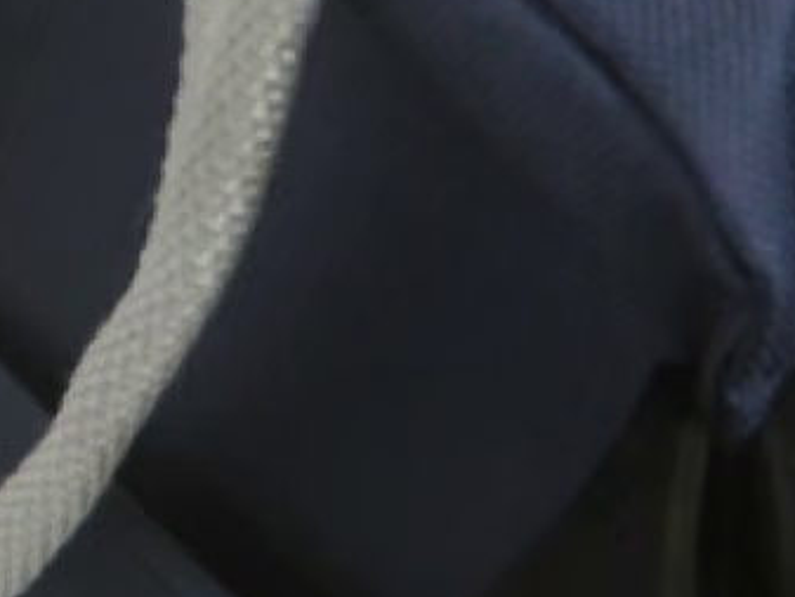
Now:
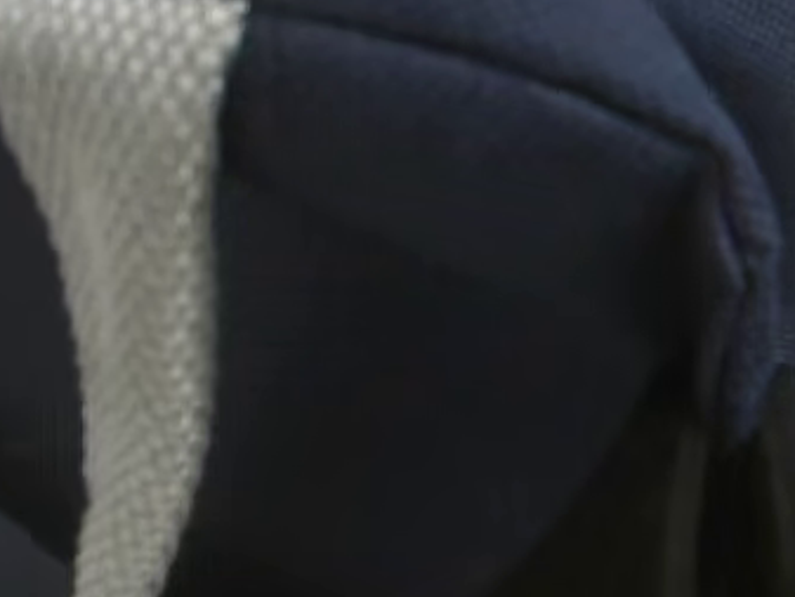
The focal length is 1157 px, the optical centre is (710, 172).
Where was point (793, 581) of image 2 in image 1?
on the gripper
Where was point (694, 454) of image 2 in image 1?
on the gripper
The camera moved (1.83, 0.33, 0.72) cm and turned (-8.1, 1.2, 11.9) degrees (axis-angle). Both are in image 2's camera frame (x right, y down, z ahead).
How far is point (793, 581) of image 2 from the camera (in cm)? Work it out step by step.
Same point in image 1: it moves with the camera, so can't triangulate
Depth ~ 7.8 cm
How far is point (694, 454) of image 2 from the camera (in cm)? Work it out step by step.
Same point in image 1: it moves with the camera, so can't triangulate
Depth ~ 9.7 cm
